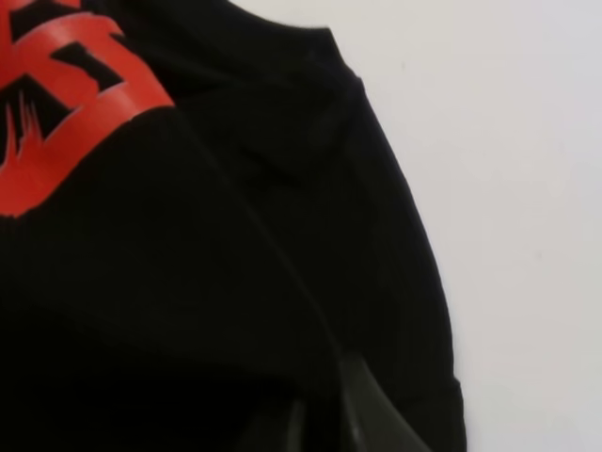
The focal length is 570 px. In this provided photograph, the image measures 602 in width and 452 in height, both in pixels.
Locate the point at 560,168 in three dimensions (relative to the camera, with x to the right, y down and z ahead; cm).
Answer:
(9.9, -2.3, 22.2)

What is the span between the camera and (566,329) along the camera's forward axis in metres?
0.22

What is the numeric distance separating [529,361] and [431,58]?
0.12 meters

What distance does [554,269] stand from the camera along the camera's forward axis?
21.9 centimetres

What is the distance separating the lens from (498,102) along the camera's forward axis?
0.22m

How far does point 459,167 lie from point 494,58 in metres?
0.04

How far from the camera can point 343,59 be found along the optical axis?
200mm

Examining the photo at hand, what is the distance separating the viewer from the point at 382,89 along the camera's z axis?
8.02 inches

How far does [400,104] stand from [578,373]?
0.399 feet

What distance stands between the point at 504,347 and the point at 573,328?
31 mm

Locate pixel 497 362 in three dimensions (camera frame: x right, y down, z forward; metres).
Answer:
(0.071, 0.049, 0.210)

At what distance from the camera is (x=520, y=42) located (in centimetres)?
22.1

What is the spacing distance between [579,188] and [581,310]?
47mm

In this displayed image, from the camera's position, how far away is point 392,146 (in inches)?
8.02

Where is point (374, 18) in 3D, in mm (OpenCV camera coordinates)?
(26, -74, 205)

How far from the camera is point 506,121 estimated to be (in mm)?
217

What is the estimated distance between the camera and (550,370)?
216 millimetres

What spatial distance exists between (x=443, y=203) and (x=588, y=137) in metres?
0.07
